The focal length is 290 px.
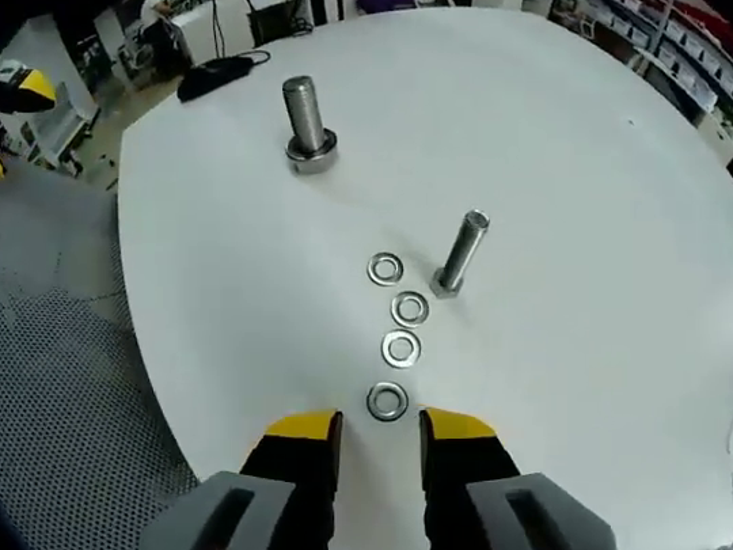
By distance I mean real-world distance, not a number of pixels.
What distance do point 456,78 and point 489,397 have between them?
29.7 centimetres

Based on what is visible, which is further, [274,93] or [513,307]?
[274,93]

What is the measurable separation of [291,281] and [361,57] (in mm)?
293

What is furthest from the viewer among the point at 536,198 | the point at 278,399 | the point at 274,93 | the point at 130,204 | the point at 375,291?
the point at 274,93

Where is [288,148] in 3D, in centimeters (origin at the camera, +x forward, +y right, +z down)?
(17.8, -5.3, -8.6)

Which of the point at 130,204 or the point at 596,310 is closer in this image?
the point at 596,310

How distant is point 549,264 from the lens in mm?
147

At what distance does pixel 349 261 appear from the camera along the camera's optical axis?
0.156m

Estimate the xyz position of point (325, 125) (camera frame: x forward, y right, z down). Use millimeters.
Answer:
(211, -34, -122)

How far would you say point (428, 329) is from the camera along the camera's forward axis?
13.7 centimetres

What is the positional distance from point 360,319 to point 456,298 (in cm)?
5.1

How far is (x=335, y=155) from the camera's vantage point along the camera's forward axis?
18.6 cm

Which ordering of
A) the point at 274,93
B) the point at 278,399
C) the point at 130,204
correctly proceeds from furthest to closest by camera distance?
the point at 274,93 > the point at 130,204 > the point at 278,399

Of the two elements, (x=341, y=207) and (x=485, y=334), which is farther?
(x=341, y=207)

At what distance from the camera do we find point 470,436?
8.0cm

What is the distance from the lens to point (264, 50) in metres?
0.320

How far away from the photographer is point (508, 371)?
4.91 inches

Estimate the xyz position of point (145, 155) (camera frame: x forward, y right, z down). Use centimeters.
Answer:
(23.4, -25.1, -13.9)

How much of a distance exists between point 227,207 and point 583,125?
0.350m

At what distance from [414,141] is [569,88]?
289mm

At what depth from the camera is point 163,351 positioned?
0.458 feet

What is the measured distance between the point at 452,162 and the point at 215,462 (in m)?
0.238

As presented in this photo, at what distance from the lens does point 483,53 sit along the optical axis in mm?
282
